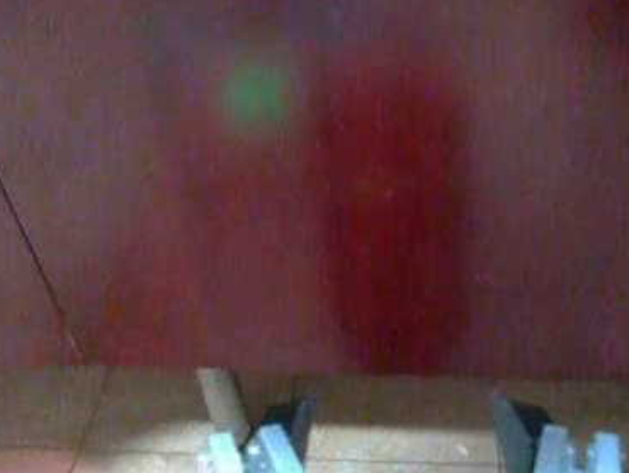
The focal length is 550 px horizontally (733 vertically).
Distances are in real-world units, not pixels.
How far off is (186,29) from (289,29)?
0.08 meters

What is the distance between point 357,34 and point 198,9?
119 millimetres

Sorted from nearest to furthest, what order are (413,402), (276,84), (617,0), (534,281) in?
(617,0), (276,84), (534,281), (413,402)

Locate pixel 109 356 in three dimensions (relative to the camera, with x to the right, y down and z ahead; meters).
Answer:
(-0.225, 0.100, 0.642)

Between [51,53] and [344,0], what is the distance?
0.24 metres

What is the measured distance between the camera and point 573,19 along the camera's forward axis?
1.250 feet

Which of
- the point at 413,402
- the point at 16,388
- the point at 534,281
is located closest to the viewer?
the point at 534,281

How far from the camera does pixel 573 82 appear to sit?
40.4cm

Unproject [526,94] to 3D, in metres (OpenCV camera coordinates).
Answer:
(0.165, -0.083, 0.415)

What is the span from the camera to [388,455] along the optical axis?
0.75 metres

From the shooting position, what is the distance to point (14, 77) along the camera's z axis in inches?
18.81

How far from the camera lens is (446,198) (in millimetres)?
473

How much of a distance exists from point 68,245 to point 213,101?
208 millimetres

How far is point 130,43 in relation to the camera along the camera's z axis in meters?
0.45

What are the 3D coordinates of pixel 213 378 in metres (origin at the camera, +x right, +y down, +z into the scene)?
(-0.122, 0.131, 0.697)

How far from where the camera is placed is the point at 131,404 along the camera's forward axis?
87.7cm

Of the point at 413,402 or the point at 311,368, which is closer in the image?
the point at 311,368

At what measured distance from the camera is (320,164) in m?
0.47

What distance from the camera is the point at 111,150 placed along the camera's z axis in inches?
19.73

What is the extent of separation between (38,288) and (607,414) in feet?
2.36

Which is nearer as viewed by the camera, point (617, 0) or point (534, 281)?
point (617, 0)

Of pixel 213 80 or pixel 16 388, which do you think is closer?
pixel 213 80

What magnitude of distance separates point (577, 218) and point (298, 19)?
269mm
